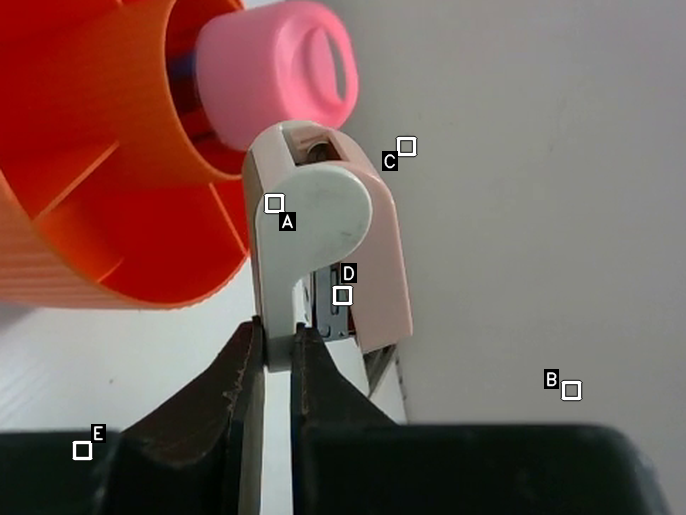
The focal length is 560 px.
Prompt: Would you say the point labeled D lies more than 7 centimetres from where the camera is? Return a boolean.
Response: True

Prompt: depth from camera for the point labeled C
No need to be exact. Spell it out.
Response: Fifty-nine centimetres.

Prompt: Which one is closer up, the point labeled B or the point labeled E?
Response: The point labeled E.

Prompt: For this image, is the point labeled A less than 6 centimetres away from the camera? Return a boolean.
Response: False

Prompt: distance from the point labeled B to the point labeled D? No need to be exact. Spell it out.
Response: Fifty-seven centimetres.

